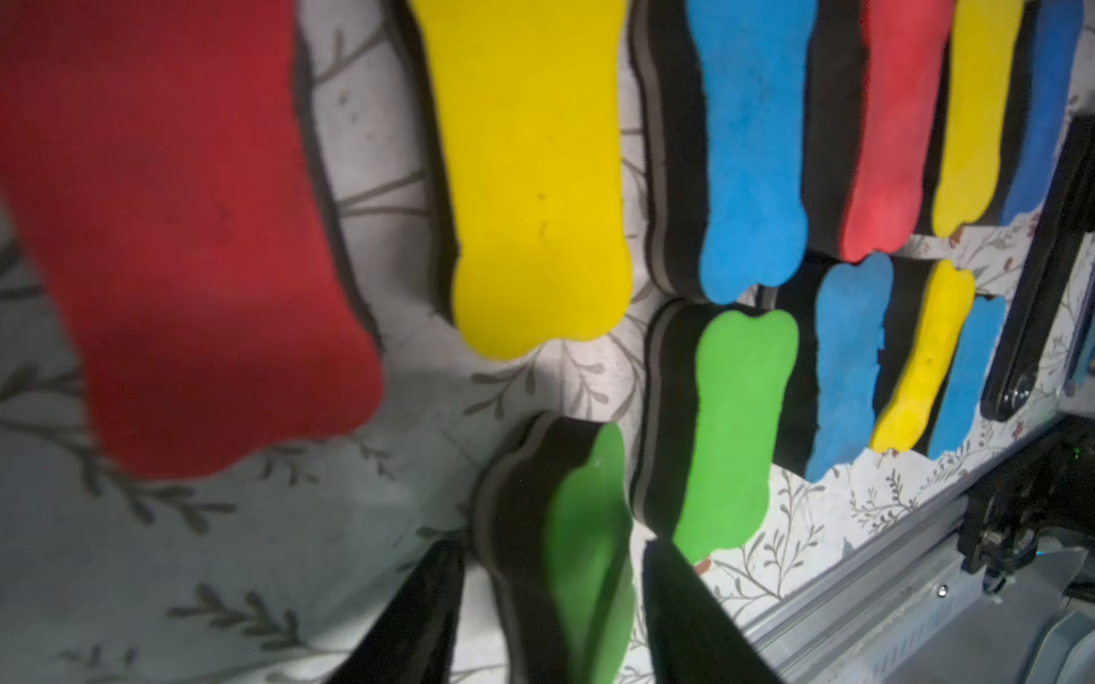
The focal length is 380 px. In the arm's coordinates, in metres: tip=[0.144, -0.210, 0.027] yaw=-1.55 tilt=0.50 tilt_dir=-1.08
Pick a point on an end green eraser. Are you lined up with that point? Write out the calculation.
End green eraser: pixel (587, 502)
Going straight down, the gripper lands at: (547, 558)
Gap right in the picture: about 0.004 m
Gap up in the picture: about 0.020 m
Picture right, in the arm's axes = (cos(yaw), sin(yaw)) = (cos(-1.55), sin(-1.55)) = (0.021, -1.000)
Picture up, in the arm's axes = (-sin(yaw), cos(yaw)) = (1.000, 0.021)
Move = gap right * picture right + gap up * picture up = 0.004 * (0.021, -1.000) + 0.020 * (1.000, 0.021) = (0.020, -0.004) m
Target = tip + move = (0.144, -0.210) + (0.020, -0.004) = (0.164, -0.214) m
Distance to move = sqrt(0.020^2 + (-0.004)^2) = 0.02040 m
Lined up (within 0.02 m)? 0.02040 >= 0.02, so no
